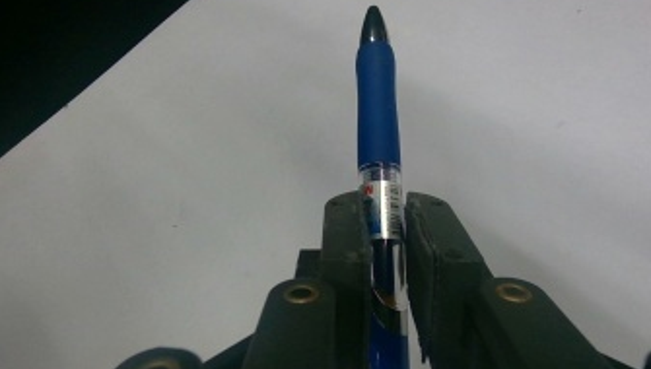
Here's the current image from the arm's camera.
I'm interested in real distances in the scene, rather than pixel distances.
Please compute the straight-line distance between the point at (288, 16) and the point at (628, 259).
Answer:
That's roughly 207 millimeters.
Depth check: is the point at (288, 16) in front of the point at (296, 103) from the camera's point of view?
Answer:
Nope.
Depth check: is the point at (548, 14) in front of the point at (389, 113) from the camera's point of view?
Answer:
Nope.
What's the camera depth reading for the point at (628, 259)?
Answer:
Maybe 131 millimeters.
Check which of the point at (251, 4) and the point at (197, 243) is farther from the camera.
Answer:
The point at (251, 4) is deeper.
Distance of the point at (197, 243) relative to the point at (251, 4)?
Answer:
Around 157 millimeters.
